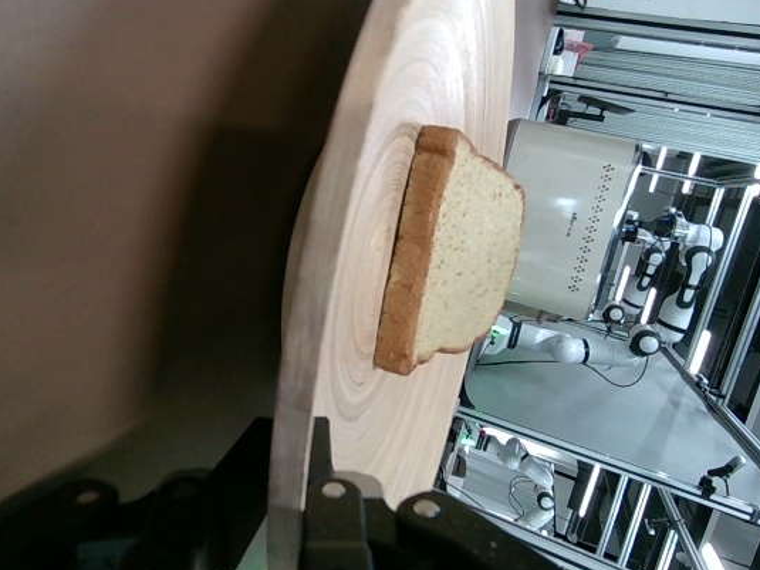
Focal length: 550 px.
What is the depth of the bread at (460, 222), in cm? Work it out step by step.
Actual size ≈ 8.4 cm
Opposite edges: (435, 353), (475, 148)
Apparent size = √((475 − 435)² + (353 − 148)²) = 209 px
Depth = focal length × actual size ÷ apparent size = 550 × 8.4 ÷ 209 = 22.1 cm
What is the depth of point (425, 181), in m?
0.193
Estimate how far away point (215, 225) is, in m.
0.138
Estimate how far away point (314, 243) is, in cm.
10.9
